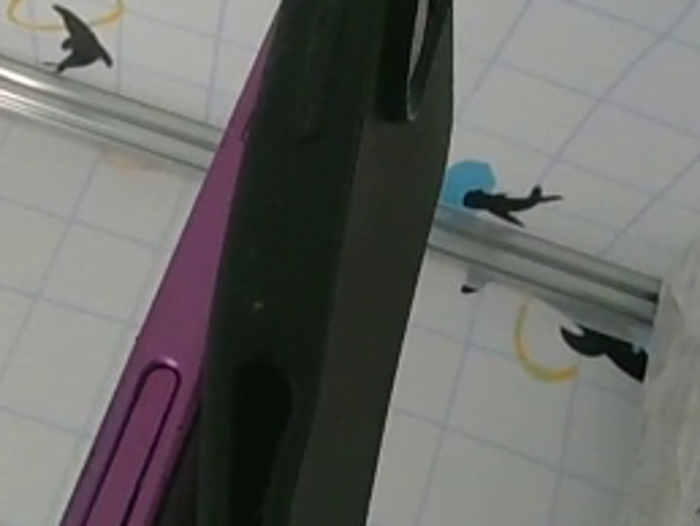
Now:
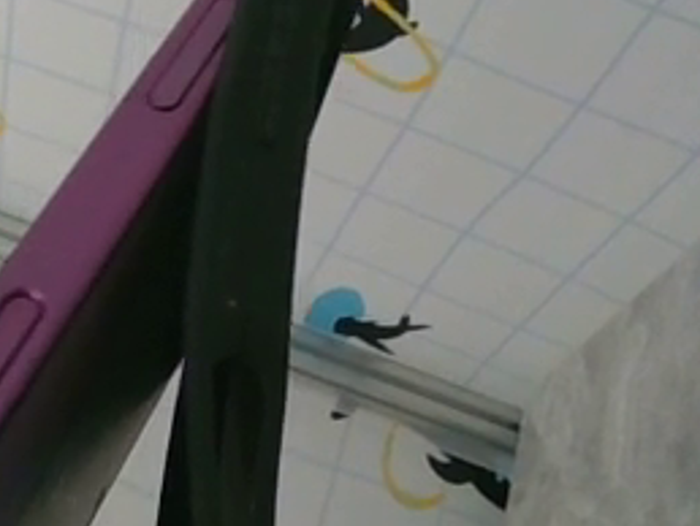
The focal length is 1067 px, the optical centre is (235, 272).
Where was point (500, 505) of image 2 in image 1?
[638, 378]
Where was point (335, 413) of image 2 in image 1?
[465, 287]
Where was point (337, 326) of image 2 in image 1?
[466, 200]
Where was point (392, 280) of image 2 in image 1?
[523, 151]
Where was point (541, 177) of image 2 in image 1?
[684, 38]
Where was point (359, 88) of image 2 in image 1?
out of view
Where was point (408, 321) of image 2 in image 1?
[540, 192]
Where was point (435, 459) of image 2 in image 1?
[569, 332]
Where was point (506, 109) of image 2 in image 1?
out of view
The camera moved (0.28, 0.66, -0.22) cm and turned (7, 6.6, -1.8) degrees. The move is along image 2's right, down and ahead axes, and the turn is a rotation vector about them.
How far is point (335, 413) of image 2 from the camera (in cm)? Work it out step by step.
In image 1: (465, 287)
Lens distortion: small
Corrected for the turn = (465, 287) rotated by (-7, -6.6, 1.8) degrees = (338, 422)
Parallax in y = 422 - 413 = 9 px, too small to triangulate
Depth: about 86.9 cm
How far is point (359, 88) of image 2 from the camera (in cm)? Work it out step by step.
In image 1: out of view, so can't triangulate
Depth: about 63.9 cm
